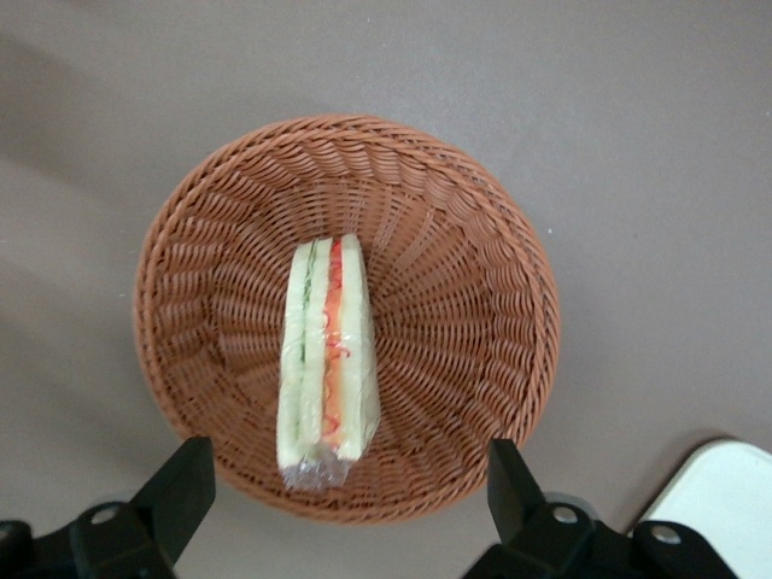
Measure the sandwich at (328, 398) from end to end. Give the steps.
Actual size ≈ 15.6 cm
Edge pixels: (328, 238), (328, 486)
Size in the image = 486 − 238 = 248 px
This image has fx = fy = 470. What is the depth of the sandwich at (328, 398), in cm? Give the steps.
Distance from the camera = focal length × actual size ÷ size in the image = 470 × 15.6 ÷ 248 = 29.6 cm
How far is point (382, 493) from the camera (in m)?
0.35
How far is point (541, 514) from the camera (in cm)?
10.4
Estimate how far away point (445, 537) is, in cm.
41.2
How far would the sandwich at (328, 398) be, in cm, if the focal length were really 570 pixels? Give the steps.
Distance from the camera = focal length × actual size ÷ size in the image = 570 × 15.6 ÷ 248 = 35.9 cm
